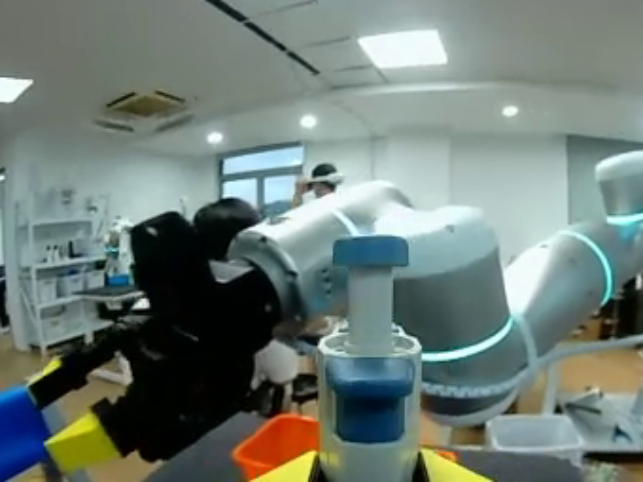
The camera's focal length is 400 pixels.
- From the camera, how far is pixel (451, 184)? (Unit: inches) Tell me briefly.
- The depth of pixel (451, 184) is 197.4 in.
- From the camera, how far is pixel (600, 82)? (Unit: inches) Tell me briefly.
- The depth of pixel (600, 82) is 113.5 in.
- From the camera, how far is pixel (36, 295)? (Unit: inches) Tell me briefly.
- The depth of pixel (36, 295) is 138.0 in.
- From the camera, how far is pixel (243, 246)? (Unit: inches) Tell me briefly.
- The depth of pixel (243, 246) is 12.3 in.
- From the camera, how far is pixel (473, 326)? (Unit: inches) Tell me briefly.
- The depth of pixel (473, 326) is 10.6 in.
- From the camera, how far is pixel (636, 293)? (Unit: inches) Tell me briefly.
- The depth of pixel (636, 293) is 135.5 in.
